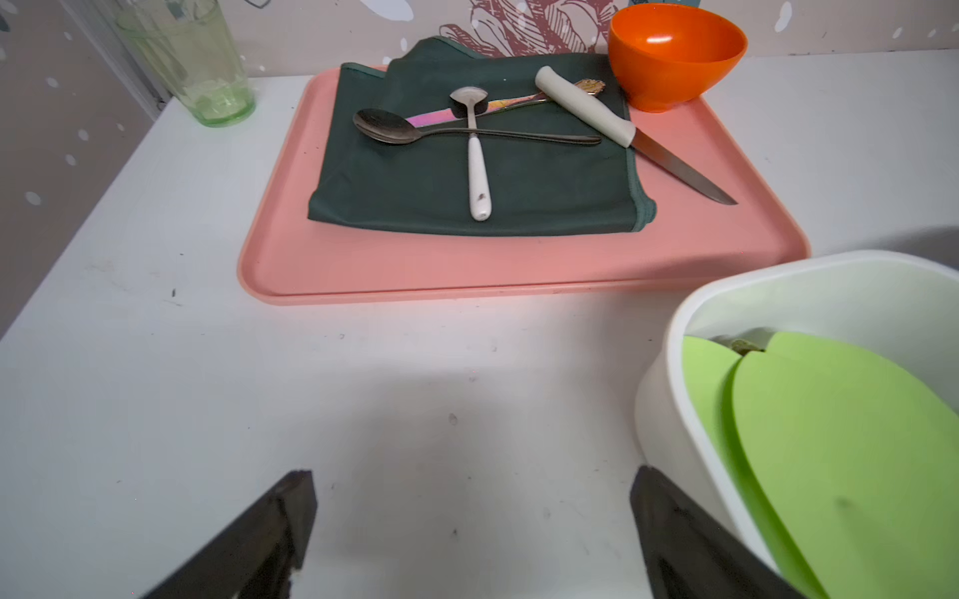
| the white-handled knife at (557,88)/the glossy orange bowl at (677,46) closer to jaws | white-handled knife |
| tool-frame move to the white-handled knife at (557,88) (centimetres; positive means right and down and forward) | [7.8, -10.5, 29.6] |
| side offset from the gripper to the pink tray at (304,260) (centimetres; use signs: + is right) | -11.6 |
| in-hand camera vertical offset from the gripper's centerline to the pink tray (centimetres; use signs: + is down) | -0.2 |
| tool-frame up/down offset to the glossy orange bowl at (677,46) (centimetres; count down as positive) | -14.0 |
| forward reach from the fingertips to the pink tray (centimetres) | 15.4 |
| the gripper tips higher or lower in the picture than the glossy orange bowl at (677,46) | lower |
